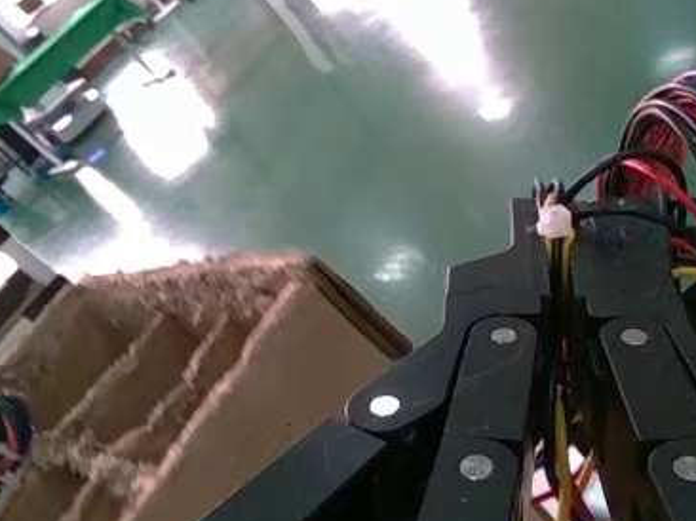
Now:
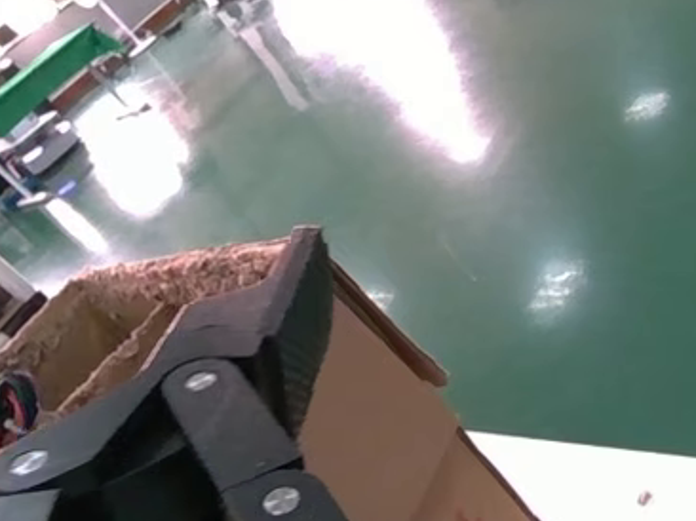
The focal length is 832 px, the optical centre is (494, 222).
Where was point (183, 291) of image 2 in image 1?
[182, 303]
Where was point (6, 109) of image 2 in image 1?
[33, 79]
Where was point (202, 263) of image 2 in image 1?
[200, 275]
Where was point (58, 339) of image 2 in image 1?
[58, 349]
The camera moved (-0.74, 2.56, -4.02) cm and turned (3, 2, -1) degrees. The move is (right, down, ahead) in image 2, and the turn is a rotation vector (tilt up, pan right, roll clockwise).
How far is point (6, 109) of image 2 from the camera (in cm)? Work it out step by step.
Match in image 1: (33, 79)
Lens distortion: small
Without the rotation = (33, 79) rotated by (-3, -2, 1) degrees = (0, 113)
Parallax in x = 0 - 6 = -6 px, too small to triangulate
Depth ≈ 510.7 cm
